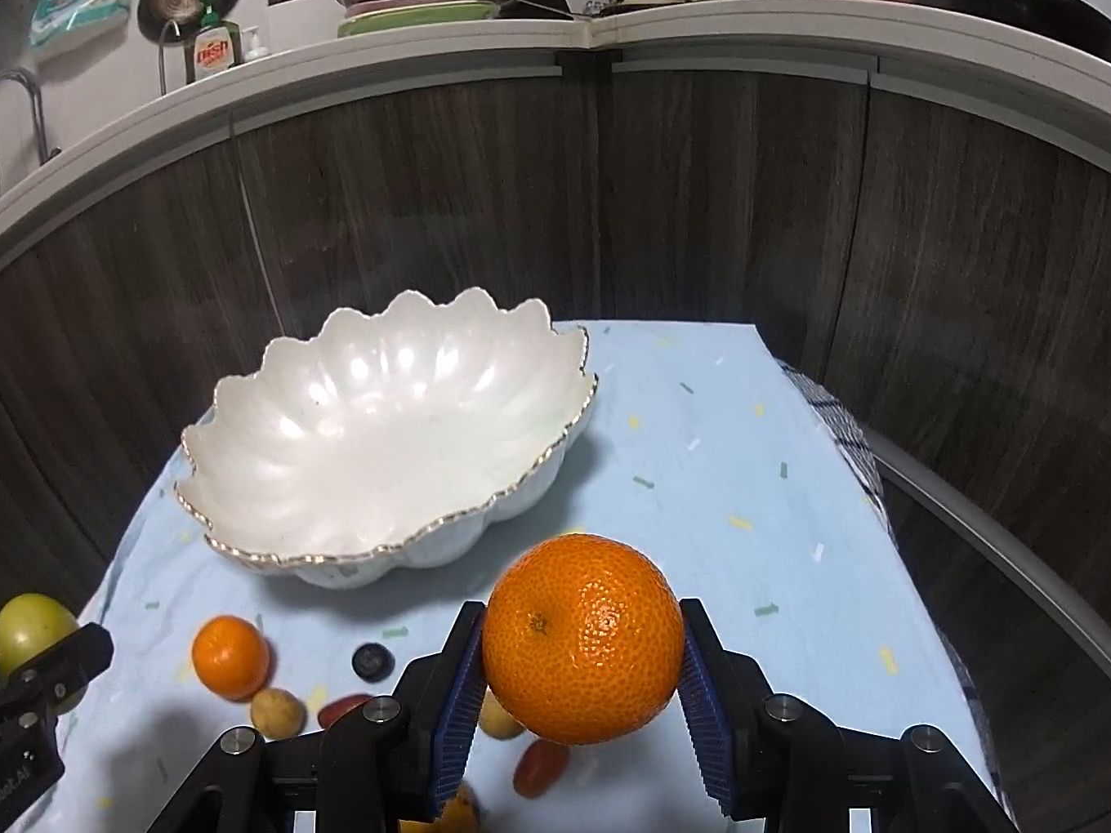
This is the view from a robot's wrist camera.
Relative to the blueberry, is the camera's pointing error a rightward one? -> Yes.
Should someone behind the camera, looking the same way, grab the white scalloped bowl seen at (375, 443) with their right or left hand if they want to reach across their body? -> Right.
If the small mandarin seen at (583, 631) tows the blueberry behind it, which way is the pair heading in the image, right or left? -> Right.
